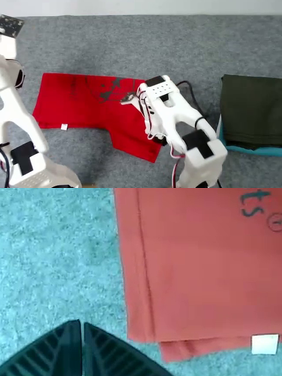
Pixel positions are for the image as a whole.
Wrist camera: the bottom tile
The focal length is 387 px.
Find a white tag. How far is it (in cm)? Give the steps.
Location: (265, 345)
Edge pixels: (251, 344), (277, 344)
Span in pixels = 277 - 251 = 26 px
True span ≈ 1.6 cm
Distance = focal length · true span / span in pixels = 387 · 1.6 / 26 = 23.8 cm
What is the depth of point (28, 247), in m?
0.282
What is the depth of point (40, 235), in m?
0.278
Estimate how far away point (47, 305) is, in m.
0.281
